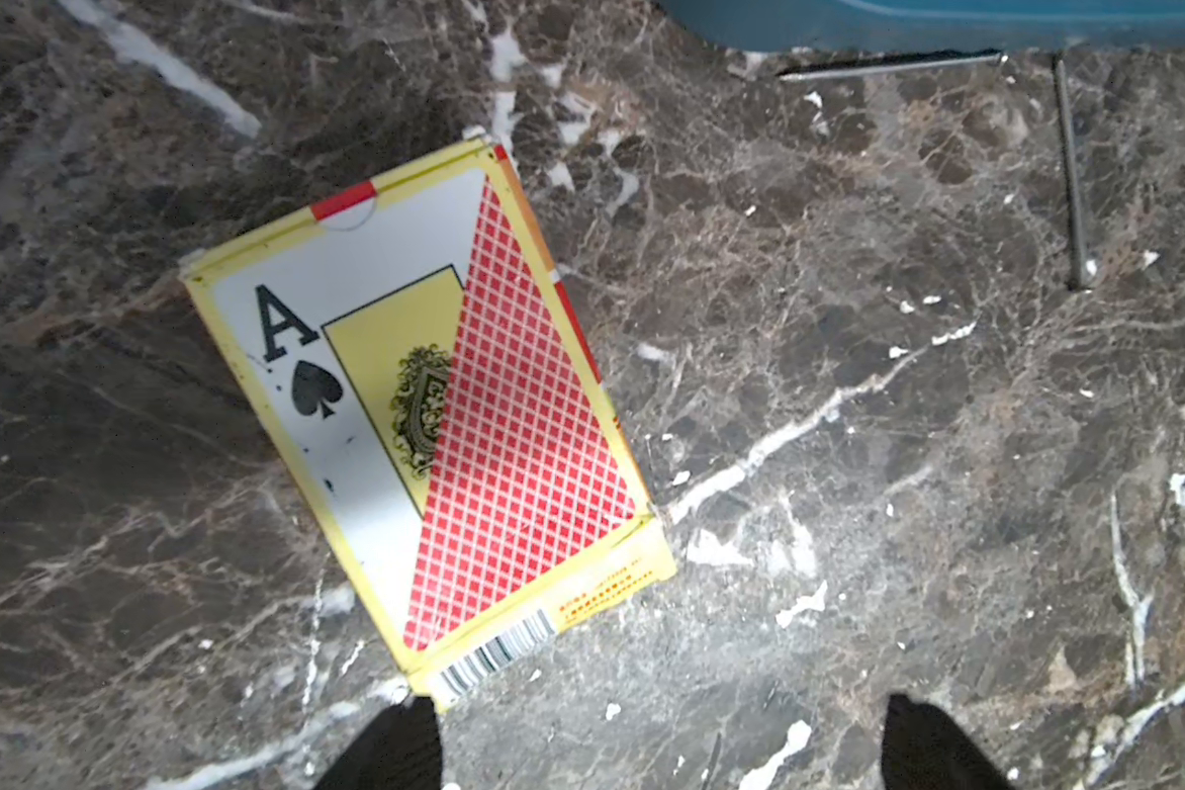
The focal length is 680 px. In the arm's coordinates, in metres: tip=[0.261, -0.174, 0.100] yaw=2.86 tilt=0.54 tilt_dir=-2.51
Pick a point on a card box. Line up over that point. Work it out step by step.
Card box: at (437, 410)
Spot straight below the gripper: (567, 569)
Error right in the picture ~ -0.027 m
Error up in the picture ~ 0.036 m
Picture right, in the arm's axes = (cos(yaw), sin(yaw)) = (cos(2.86), sin(2.86)) = (-0.961, 0.278)
Picture up, in the arm's axes = (-sin(yaw), cos(yaw)) = (-0.278, -0.961)
Move = error right * picture right + error up * picture up = -0.027 * (-0.961, 0.278) + 0.036 * (-0.278, -0.961) = (0.016, -0.042) m
Target = tip + move = (0.261, -0.174) + (0.016, -0.042) = (0.277, -0.216) m
Length of the move = sqrt(0.016**2 + (-0.042)**2) = 0.045 m
Lined up already (within 0.02 m)? 0.045 >= 0.02, so no
